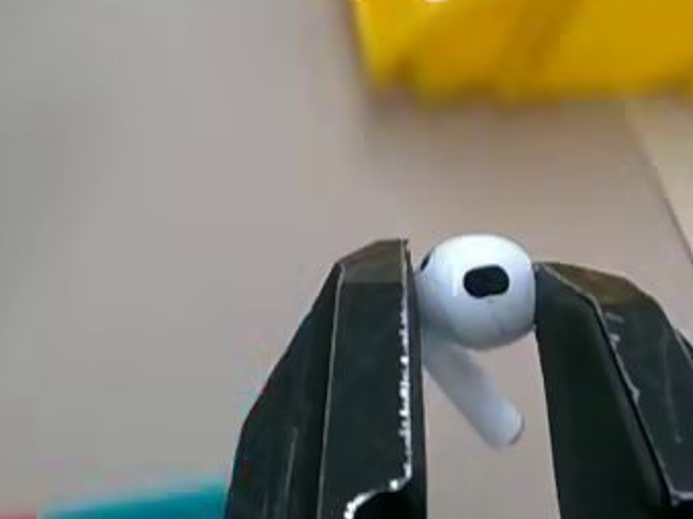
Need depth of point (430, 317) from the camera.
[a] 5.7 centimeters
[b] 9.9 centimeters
b
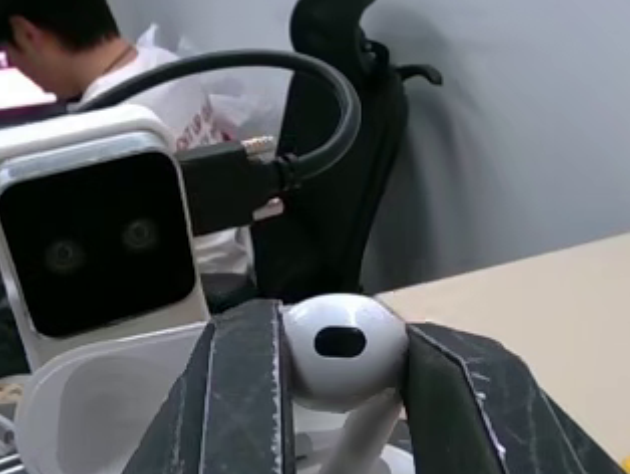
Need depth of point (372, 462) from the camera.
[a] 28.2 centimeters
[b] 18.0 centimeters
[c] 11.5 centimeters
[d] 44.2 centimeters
c
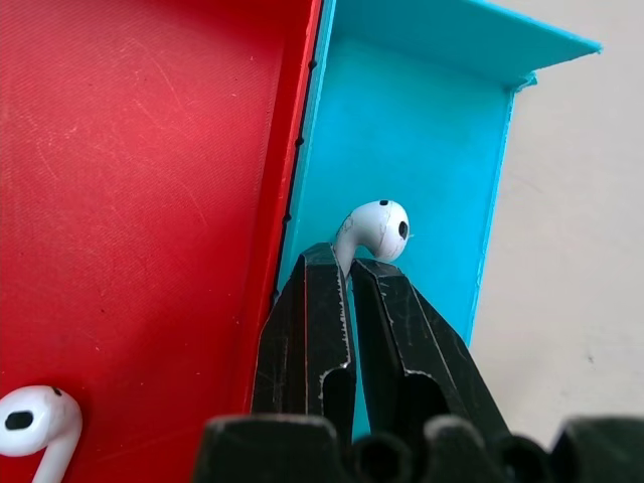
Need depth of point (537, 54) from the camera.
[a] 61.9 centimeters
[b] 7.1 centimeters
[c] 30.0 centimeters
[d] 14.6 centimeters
d
